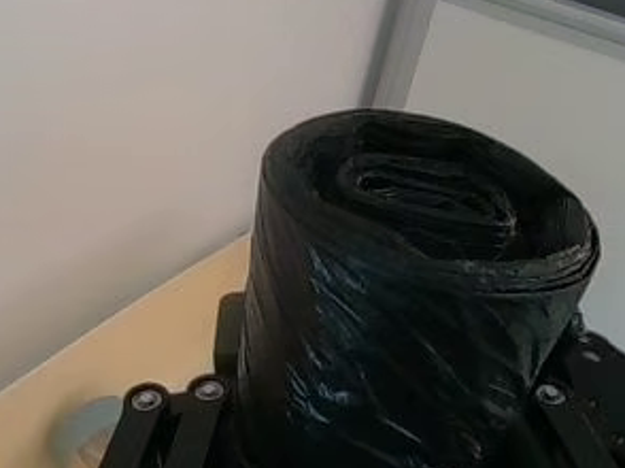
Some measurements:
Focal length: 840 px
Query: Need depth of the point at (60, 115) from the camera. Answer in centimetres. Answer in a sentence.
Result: The depth of the point at (60, 115) is 46.5cm.
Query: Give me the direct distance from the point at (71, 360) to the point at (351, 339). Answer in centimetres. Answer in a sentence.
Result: The real-world distance between the point at (71, 360) and the point at (351, 339) is approximately 37.7cm.
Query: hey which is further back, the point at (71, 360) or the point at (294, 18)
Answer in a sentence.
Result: Measured from the camera, the farther of the point at (71, 360) and the point at (294, 18) is the point at (294, 18).
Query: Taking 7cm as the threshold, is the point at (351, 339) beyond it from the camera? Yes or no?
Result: yes
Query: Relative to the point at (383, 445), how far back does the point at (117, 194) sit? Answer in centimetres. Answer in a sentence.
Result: Compared with the point at (383, 445), the point at (117, 194) is farther from the lens by 42.8cm.
